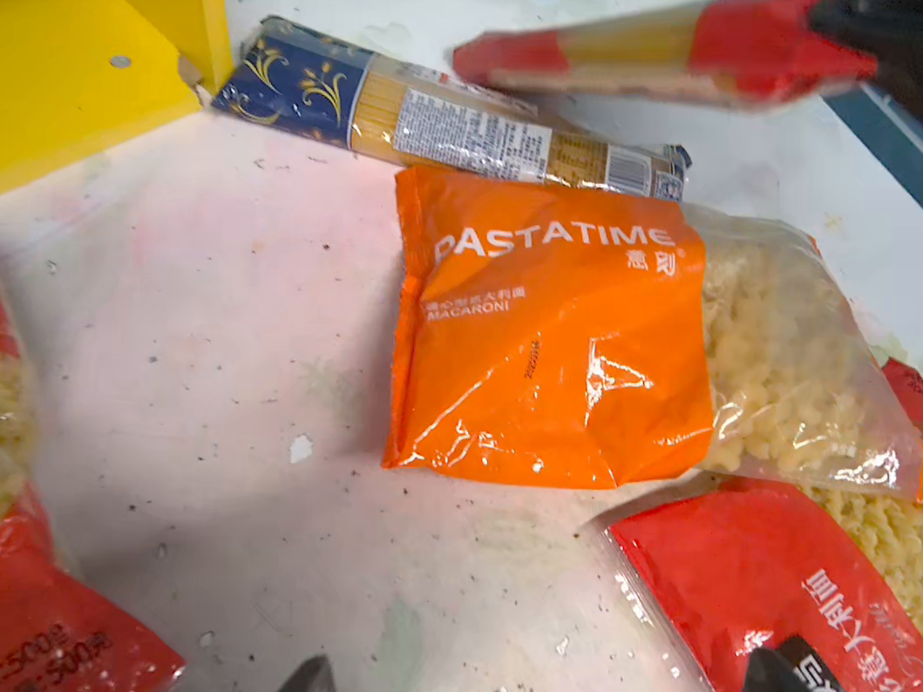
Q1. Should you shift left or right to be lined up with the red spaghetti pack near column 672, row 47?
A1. Pretty sure it's right.

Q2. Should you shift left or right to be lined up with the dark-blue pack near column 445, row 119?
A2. Pretty sure it's left.

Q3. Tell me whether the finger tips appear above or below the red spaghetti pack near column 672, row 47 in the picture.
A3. The finger tips appear below the red spaghetti pack near column 672, row 47 in the picture.

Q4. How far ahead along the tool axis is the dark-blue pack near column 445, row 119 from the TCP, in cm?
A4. About 29.7 centimeters.

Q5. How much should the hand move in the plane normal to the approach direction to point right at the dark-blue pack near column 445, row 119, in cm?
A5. The sideways and vertical offset from the gripper's axis to the dark-blue pack near column 445, row 119 is 4.8 centimeters to the left and 4.0 centimeters up.

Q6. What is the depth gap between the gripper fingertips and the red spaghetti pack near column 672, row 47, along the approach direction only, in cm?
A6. 20.0 centimeters.

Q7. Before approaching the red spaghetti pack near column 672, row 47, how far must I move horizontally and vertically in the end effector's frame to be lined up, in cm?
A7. Move the gripper 5.9 centimeters to the right and 7.9 centimeters up.

